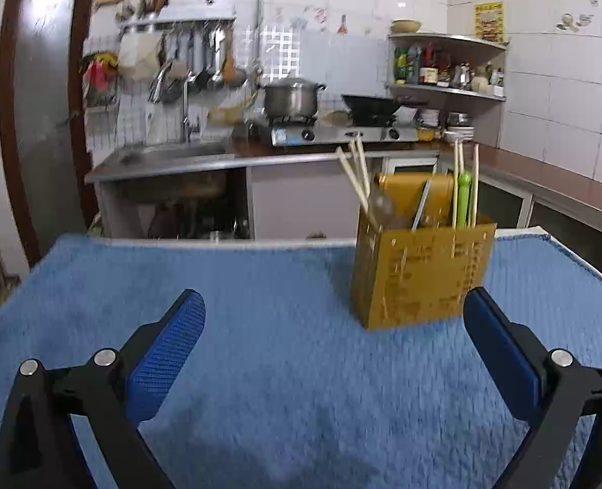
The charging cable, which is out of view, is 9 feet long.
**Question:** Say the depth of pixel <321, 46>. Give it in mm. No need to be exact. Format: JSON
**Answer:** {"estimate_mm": 1493}

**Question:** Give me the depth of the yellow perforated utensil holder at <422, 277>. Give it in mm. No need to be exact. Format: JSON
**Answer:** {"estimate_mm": 330}

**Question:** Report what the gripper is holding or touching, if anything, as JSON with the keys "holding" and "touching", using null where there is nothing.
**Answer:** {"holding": null, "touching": null}

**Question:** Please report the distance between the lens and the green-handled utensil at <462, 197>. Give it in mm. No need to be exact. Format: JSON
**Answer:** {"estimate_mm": 362}

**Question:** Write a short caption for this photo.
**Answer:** Open gripper facing a kitchen utensil holder

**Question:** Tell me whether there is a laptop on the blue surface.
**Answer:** No, there is no laptop on the blue surface.

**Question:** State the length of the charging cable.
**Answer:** The charging cable is 9 feet long.

